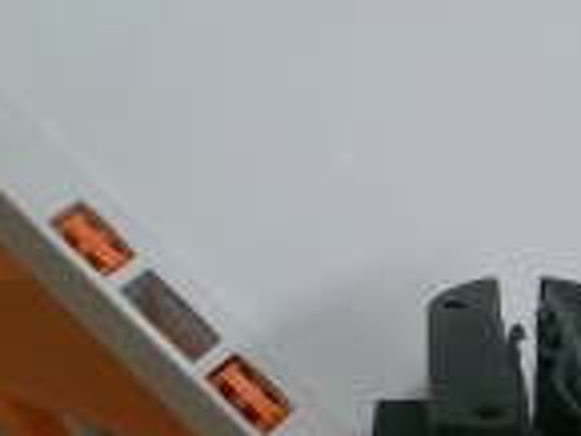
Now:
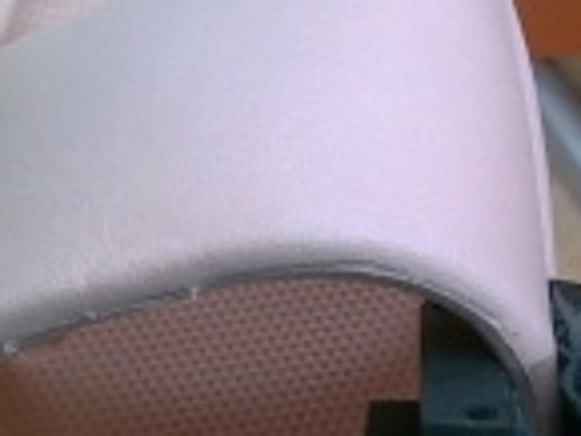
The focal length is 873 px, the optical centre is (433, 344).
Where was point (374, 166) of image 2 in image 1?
out of view
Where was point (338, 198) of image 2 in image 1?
out of view
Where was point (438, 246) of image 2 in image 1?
out of view
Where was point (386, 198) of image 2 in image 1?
out of view
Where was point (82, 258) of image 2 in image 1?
out of view
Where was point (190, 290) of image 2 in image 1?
out of view
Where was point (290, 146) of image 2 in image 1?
out of view
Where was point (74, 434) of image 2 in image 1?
out of view
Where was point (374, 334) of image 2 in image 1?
out of view
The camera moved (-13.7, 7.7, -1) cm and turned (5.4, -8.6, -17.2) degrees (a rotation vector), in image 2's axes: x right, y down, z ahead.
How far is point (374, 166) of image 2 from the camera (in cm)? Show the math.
Match in image 1: out of view, so can't triangulate
Depth: about 9.3 cm
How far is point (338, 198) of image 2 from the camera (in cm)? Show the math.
Match in image 1: out of view, so can't triangulate
Depth: about 8.9 cm
